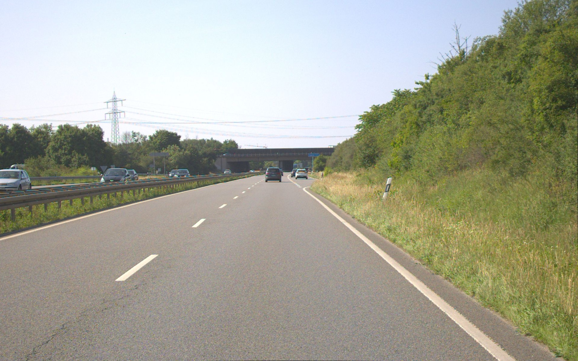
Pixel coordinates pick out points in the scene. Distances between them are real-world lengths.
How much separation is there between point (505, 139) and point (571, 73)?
3.41m

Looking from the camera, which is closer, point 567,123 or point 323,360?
point 323,360

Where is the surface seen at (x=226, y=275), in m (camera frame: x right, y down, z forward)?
(-0.82, 1.34, 14.03)

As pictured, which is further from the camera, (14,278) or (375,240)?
(375,240)

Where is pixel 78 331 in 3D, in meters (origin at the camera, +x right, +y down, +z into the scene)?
(-1.89, 1.39, 9.34)

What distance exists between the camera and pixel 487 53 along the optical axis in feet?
146

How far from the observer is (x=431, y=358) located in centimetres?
807

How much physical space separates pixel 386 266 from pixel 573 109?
11.4 m

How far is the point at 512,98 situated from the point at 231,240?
16.2m

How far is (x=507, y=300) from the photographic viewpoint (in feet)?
35.8

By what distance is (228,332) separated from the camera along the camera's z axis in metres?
9.24

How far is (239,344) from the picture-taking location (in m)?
8.70

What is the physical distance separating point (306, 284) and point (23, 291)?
11.4 ft

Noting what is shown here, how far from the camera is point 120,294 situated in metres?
11.9

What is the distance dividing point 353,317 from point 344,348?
5.58ft

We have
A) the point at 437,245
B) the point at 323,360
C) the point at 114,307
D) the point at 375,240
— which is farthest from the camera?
the point at 375,240

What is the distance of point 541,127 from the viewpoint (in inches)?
1024

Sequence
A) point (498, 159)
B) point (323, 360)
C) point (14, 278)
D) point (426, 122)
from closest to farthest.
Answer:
point (323, 360) < point (14, 278) < point (498, 159) < point (426, 122)

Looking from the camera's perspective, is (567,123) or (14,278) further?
(567,123)

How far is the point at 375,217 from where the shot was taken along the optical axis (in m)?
26.1

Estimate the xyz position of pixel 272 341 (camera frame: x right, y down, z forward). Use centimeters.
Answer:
(-13, 139, 876)

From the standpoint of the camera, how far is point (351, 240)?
804 inches

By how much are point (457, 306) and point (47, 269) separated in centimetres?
638
